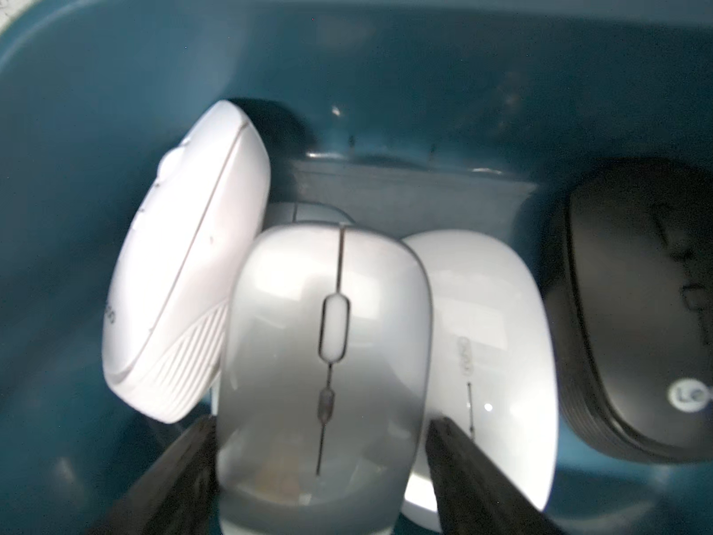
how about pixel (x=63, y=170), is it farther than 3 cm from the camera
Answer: yes
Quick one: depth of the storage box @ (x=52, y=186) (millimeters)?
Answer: It's roughly 71 mm from the lens.
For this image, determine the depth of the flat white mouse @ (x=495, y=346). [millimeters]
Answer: I'd say 103 mm.
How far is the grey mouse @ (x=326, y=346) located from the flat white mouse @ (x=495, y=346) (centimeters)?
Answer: approx 5.7 cm
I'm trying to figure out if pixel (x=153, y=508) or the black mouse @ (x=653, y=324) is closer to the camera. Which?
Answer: Pixel (x=153, y=508) sits closer.
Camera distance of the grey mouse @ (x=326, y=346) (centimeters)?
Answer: The camera is 8.7 cm from the grey mouse @ (x=326, y=346).
